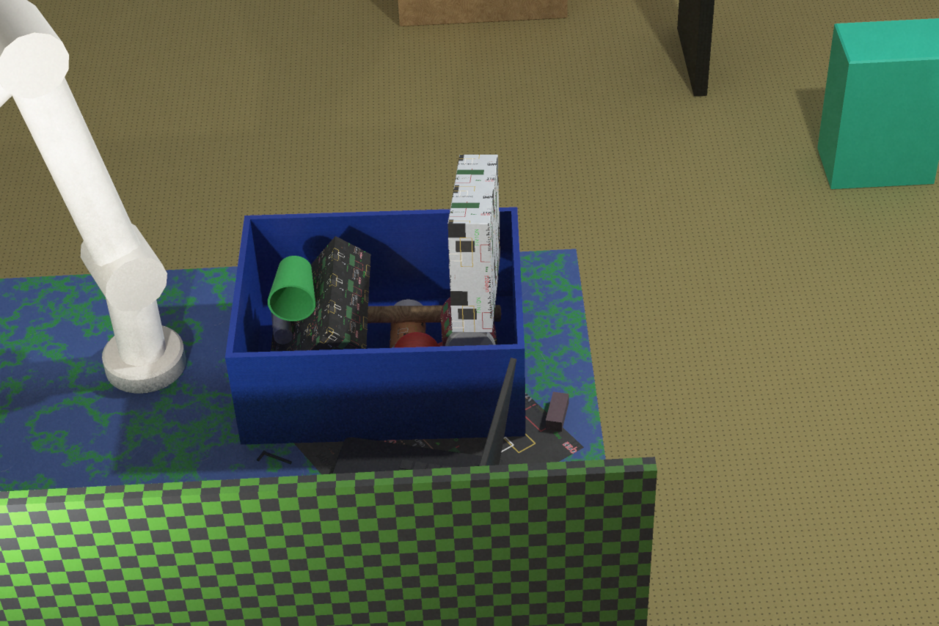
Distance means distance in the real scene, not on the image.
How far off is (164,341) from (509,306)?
0.517m

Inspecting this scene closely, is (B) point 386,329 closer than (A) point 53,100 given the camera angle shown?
No

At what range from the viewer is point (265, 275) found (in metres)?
2.536

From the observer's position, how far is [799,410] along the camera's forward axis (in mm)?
3279

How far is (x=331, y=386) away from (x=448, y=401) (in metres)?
0.162

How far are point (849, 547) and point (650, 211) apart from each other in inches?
39.67

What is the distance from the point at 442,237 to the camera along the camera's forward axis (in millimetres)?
2491

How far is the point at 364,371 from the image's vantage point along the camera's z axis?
2.268 metres

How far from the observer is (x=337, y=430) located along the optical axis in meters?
2.346

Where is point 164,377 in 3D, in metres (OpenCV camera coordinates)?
(-0.441, 0.094, 2.436)

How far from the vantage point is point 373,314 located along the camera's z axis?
2.439 m

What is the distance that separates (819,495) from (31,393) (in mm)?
1465

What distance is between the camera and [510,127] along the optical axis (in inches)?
157.08

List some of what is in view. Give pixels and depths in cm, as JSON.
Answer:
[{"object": "cup", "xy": [293, 290], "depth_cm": 240.6}, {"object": "block", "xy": [557, 411], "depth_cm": 236.6}]

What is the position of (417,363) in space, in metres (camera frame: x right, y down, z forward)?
(-0.070, 0.067, 2.259)

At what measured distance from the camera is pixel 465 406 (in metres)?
2.316

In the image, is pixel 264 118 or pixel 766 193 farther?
pixel 264 118

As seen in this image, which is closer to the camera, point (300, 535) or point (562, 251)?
point (300, 535)
